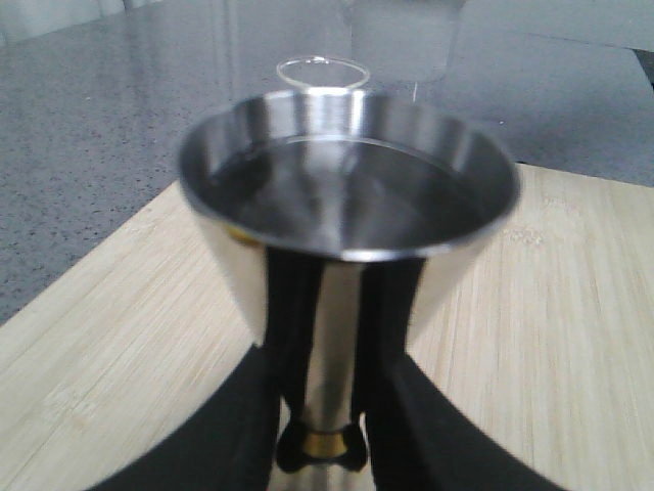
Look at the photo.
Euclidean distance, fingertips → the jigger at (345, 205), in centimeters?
4.3
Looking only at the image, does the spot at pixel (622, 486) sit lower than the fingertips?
yes
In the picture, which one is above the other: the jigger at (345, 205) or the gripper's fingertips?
the jigger at (345, 205)
